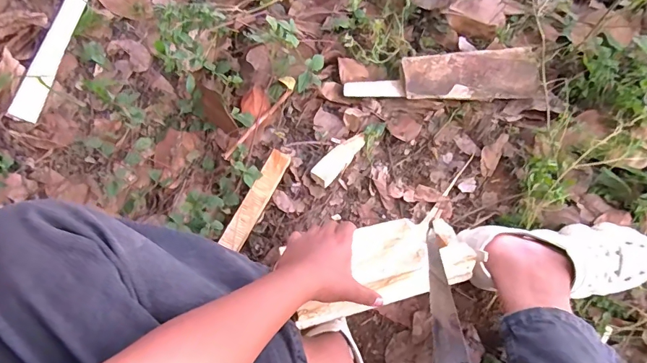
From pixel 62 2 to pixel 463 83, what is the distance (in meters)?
0.779

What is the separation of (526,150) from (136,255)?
64.2 cm

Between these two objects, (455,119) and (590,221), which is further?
(455,119)

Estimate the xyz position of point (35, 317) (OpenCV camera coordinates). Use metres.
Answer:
(-0.223, 0.105, 0.323)

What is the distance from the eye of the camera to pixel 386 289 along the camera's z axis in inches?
22.55

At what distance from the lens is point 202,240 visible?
502mm

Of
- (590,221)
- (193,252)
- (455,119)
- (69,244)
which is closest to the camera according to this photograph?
(69,244)

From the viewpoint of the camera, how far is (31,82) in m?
0.752

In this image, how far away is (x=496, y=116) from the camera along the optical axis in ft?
2.515

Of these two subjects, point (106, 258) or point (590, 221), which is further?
point (590, 221)

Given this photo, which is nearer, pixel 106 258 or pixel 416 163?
pixel 106 258

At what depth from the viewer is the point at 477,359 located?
642mm

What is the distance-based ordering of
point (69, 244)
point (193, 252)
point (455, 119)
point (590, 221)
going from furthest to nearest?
point (455, 119) > point (590, 221) > point (193, 252) > point (69, 244)

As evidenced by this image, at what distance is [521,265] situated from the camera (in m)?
0.585

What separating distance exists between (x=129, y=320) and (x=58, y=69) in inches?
24.33

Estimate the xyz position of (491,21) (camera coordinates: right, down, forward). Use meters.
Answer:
(0.302, -0.288, 0.775)

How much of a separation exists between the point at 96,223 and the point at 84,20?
610 millimetres

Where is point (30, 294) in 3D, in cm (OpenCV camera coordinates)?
(-22.7, 8.8, 32.5)

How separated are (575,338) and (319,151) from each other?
45.6 cm

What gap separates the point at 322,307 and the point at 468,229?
0.286m

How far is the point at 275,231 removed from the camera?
71.4 cm

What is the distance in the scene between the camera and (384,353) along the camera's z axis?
657 millimetres

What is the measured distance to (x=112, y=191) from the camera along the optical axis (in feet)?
2.315
